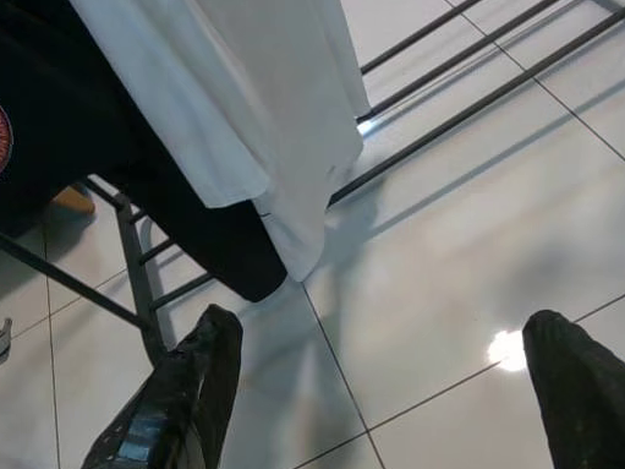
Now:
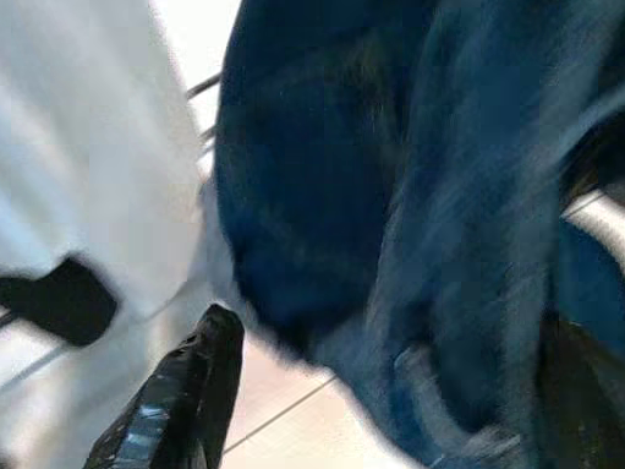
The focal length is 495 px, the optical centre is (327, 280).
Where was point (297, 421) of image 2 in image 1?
[484, 388]
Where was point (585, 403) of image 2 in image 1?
on the gripper
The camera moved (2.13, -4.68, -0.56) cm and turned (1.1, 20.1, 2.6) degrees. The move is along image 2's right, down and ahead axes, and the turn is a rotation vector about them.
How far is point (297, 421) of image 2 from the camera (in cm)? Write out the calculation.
Same point in image 1: (484, 388)
Lens distortion: small
Corrected for the turn = (484, 388) rotated by (-1.1, -20.1, -2.6) degrees = (310, 390)
Disparity in y = 390 − 421 = -31 px
Pixels from centre = 390 − 280 = 110 px
Depth = (focal length × move down − pixels from centre × move ahead) / disparity = (495 × (-4.68) − 110 × (-0.56)) / (-31) = (-2316.6 − (-61.6)) / (-31) = -2255 / (-31) = 72.7 cm
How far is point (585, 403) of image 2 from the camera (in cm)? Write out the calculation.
Same point in image 1: it moves with the camera, so can't triangulate
Estimated depth ≈ 8.0 cm
